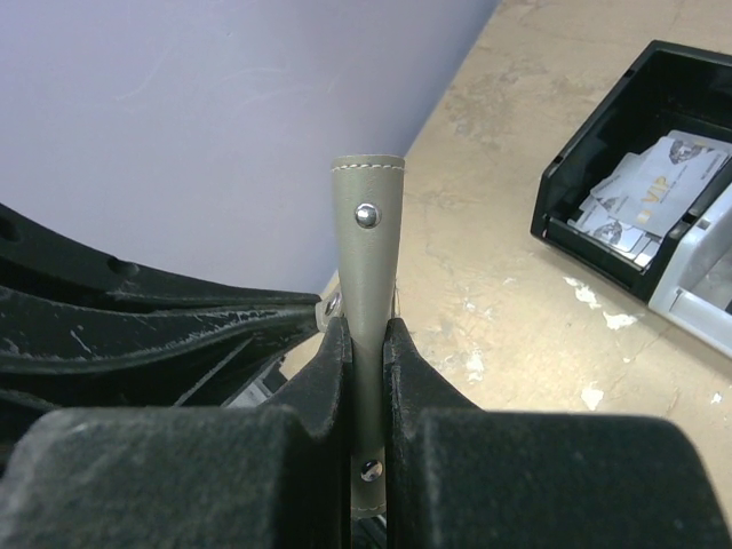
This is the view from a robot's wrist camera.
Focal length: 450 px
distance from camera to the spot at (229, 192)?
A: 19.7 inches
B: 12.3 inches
A: 19.7 inches
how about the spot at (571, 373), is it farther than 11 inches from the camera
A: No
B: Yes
B: Yes
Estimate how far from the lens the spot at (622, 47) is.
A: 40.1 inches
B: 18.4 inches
B: 18.4 inches
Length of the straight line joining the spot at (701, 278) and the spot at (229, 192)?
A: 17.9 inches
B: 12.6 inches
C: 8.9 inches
A: 17.9 inches
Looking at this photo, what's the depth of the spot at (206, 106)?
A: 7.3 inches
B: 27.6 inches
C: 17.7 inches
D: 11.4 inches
C: 17.7 inches
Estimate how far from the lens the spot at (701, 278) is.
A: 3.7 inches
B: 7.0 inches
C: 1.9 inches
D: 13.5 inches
D: 13.5 inches
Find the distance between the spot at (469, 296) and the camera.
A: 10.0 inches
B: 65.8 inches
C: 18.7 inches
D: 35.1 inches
C: 18.7 inches
